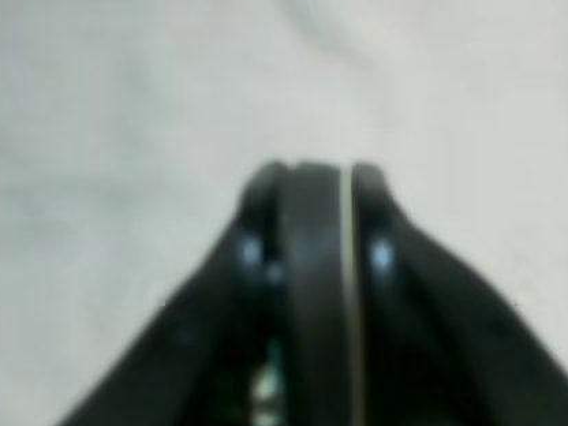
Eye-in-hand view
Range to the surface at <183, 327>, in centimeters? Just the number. 8.6
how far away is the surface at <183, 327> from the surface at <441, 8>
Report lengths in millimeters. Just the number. 130
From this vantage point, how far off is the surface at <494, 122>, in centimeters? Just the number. 18.4
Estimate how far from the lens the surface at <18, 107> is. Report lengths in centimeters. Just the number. 18.0
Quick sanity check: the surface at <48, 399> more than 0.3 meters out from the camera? No.
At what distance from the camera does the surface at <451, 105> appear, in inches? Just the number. 7.3
